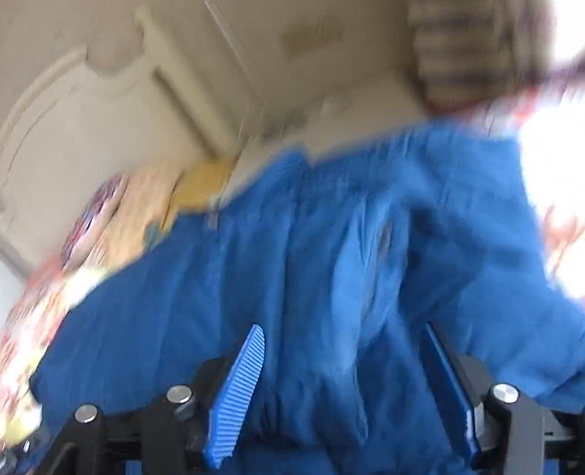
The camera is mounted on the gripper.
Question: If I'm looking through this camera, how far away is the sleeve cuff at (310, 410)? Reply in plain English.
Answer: The sleeve cuff at (310, 410) lies at roughly 12.0 centimeters from the camera.

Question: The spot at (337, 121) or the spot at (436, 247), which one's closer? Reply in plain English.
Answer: Depth-wise, of the spot at (436, 247) and the spot at (337, 121), the nearer is the spot at (436, 247).

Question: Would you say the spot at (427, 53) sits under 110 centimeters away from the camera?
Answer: Yep

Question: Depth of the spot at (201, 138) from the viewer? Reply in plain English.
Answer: The spot at (201, 138) has a depth from the camera of 99.5 centimeters.

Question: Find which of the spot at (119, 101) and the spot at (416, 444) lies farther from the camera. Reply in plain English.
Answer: When the spot at (119, 101) and the spot at (416, 444) are compared by camera distance, the farther is the spot at (119, 101).

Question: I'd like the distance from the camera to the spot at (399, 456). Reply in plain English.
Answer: From the lens, the spot at (399, 456) is about 10.0 centimeters away.

